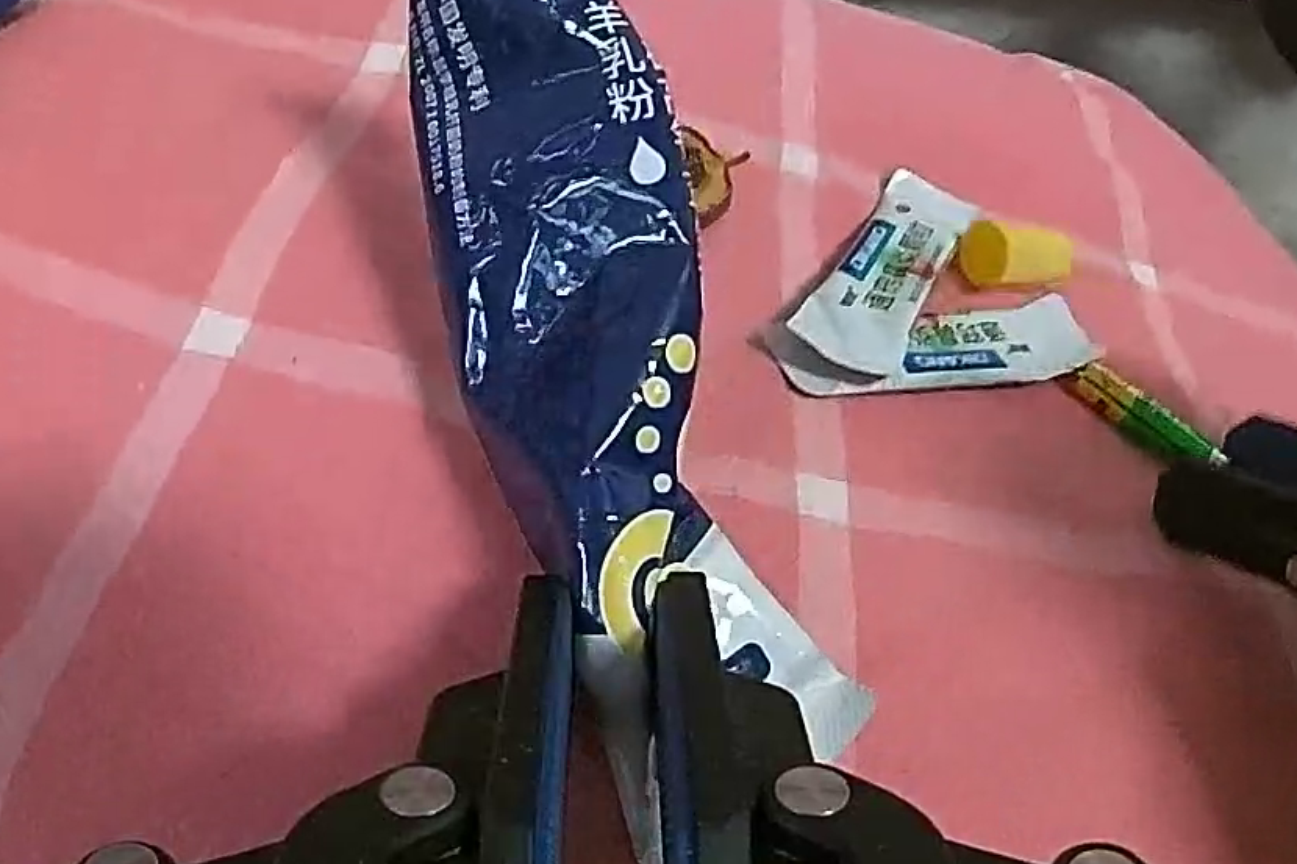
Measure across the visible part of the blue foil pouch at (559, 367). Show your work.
True span ≈ 3.4 cm
Endpoints: (464, 399), (700, 321)
Apparent span = √((700 - 464)² + (399 - 321)²) = 249 px
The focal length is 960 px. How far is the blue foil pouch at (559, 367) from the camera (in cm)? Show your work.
Distance from the camera = focal length · true span / apparent span = 960 · 3.4 / 249 = 13.1 cm
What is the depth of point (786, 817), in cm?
7.2
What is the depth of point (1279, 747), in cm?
13.2
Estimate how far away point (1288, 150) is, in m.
1.063
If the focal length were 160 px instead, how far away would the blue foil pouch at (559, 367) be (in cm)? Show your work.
Distance from the camera = focal length · true span / apparent span = 160 · 3.4 / 249 = 2.2 cm
